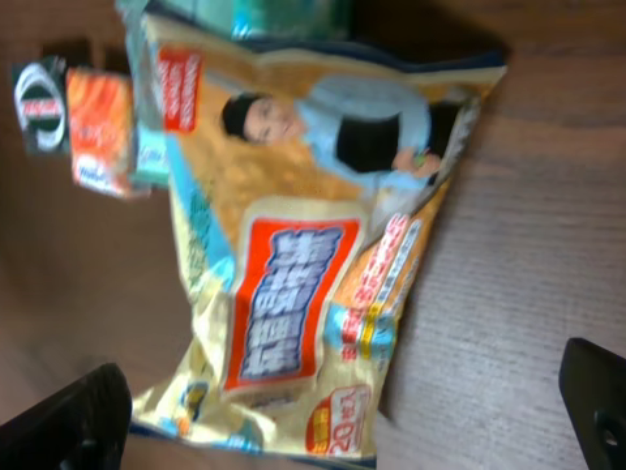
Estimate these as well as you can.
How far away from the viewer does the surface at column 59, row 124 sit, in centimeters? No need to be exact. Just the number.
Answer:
29
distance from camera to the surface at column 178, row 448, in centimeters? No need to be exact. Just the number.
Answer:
37
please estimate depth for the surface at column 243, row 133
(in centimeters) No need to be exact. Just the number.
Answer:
14
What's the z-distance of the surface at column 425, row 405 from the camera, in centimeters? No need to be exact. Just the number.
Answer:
23
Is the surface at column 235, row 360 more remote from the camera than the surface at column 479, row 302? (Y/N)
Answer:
N.
